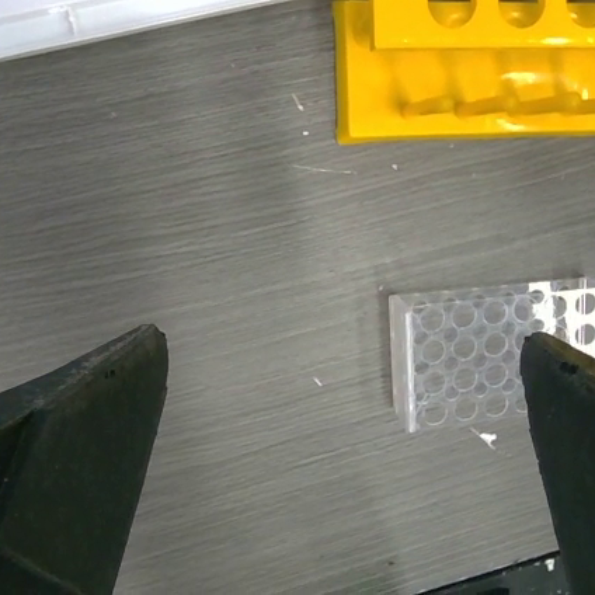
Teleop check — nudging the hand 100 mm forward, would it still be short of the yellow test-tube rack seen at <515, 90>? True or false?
true

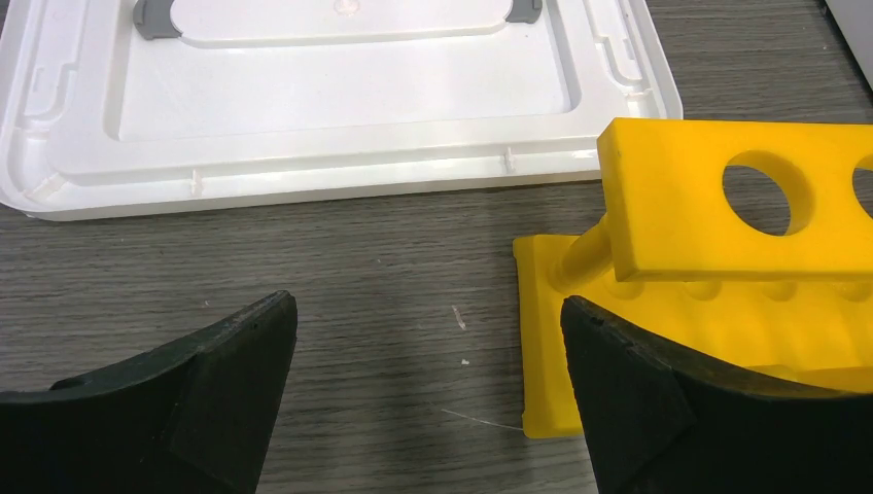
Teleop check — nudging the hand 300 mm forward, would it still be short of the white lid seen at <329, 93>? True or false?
false

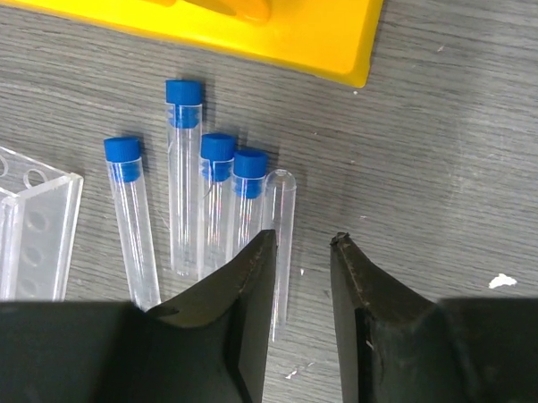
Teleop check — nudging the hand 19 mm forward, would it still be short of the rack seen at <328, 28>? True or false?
true

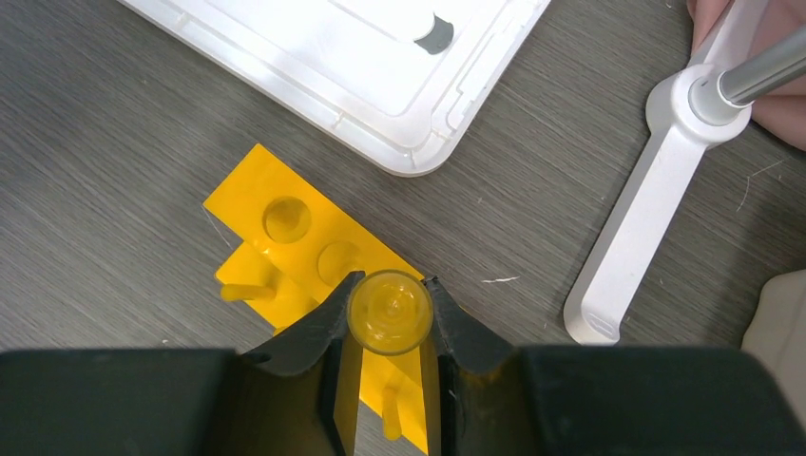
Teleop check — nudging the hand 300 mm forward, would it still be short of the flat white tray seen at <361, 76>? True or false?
false

